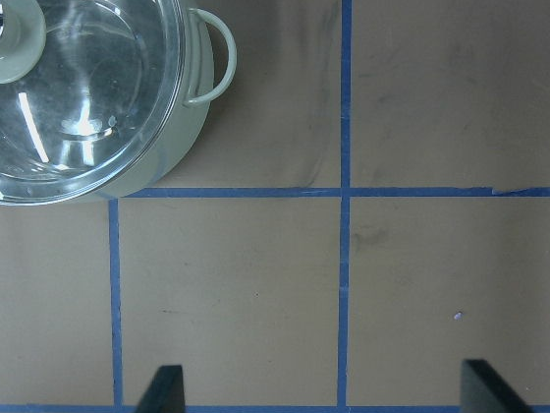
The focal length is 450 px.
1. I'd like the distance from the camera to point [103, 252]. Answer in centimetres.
48.7
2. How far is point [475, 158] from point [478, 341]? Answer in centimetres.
19.6
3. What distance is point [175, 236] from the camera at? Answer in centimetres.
48.2
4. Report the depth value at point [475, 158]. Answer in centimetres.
46.2
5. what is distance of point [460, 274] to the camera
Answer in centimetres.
47.5
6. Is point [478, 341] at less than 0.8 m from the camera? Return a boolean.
true
